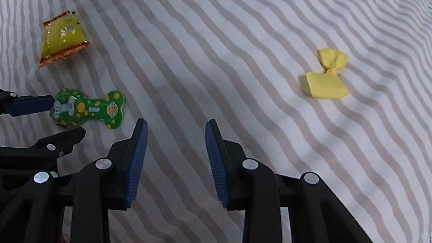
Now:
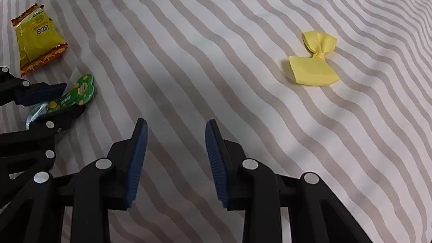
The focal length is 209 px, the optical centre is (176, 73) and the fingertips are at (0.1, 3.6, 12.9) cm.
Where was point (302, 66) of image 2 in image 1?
[317, 80]
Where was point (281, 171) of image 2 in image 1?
[289, 173]
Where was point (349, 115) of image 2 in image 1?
[355, 125]
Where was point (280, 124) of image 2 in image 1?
[297, 132]
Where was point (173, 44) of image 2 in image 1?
[203, 58]
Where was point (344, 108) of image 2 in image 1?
[352, 119]
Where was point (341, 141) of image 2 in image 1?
[348, 148]
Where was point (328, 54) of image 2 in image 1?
[340, 69]
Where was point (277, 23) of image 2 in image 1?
[295, 40]
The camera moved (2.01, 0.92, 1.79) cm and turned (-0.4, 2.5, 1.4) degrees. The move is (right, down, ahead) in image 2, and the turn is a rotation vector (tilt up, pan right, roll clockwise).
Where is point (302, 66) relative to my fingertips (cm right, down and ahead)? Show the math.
Same point in image 1: (317, 80)
Lens distortion: too large to triangulate
Estimated depth ~ 15.8 cm
Right of the camera ~ 10.9 cm
Down from the camera ~ -0.7 cm
Offset = (right, down, depth) - fingertips = (10.9, -0.7, 15.8) - (0.1, 3.6, 12.9) = (10.8, -4.3, 2.9) cm
Between the fingers? no
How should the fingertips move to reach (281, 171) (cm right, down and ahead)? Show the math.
Same point in image 1: (289, 173)
Lens distortion: too large to triangulate
Estimated depth ~ 12.9 cm
Right of the camera ~ 7.9 cm
Down from the camera ~ 7.4 cm
Offset = (right, down, depth) - fingertips = (7.9, 7.4, 12.9) - (0.1, 3.6, 12.9) = (7.8, 3.8, 0.0) cm
Between the fingers? no
